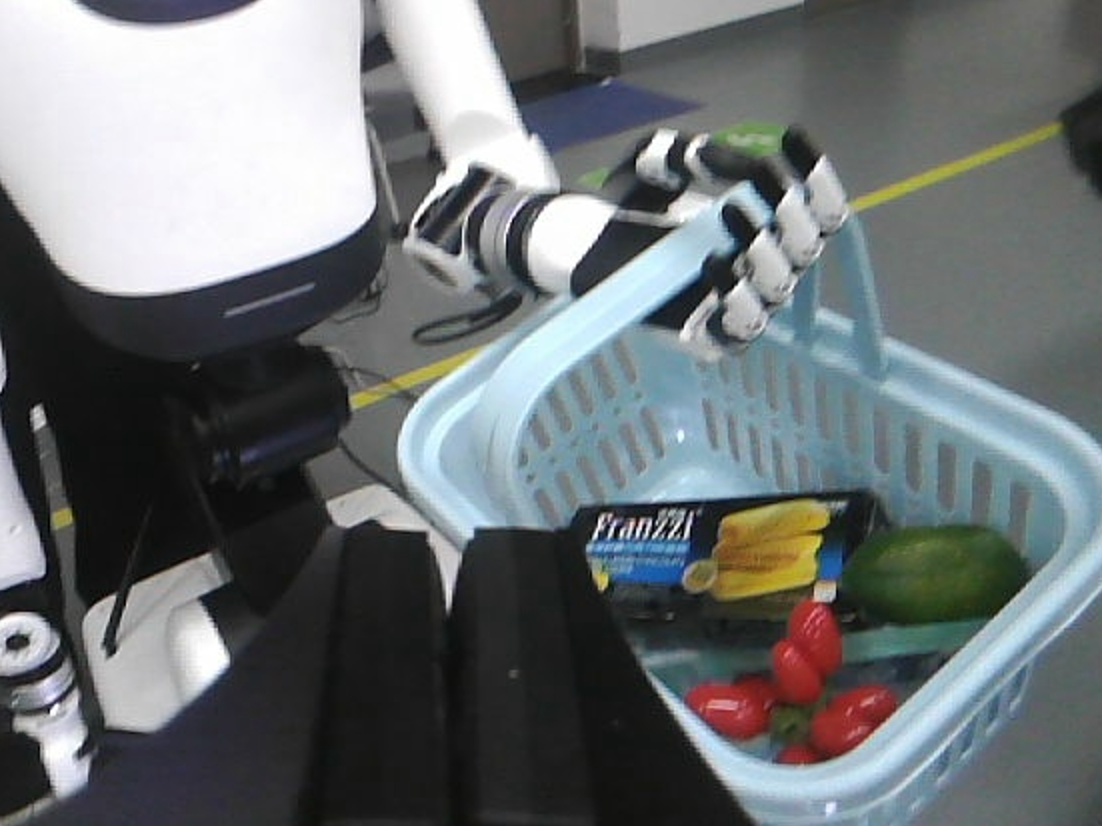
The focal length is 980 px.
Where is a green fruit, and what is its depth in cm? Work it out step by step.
Pixel: (933, 573)
Edges: (932, 527), (936, 621)
Size in the image = sqrt((936 - 932)^2 + (621 - 527)^2) = 94 px
True size ≈ 4.5 cm
Depth = focal length * true size / size in the image = 980 * 4.5 / 94 = 46.9 cm
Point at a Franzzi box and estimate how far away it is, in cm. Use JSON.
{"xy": [725, 547], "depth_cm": 54.2}
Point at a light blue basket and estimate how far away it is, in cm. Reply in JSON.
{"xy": [955, 427], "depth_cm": 46.6}
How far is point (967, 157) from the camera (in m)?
3.041
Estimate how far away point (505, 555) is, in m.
0.108
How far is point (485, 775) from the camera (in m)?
0.078
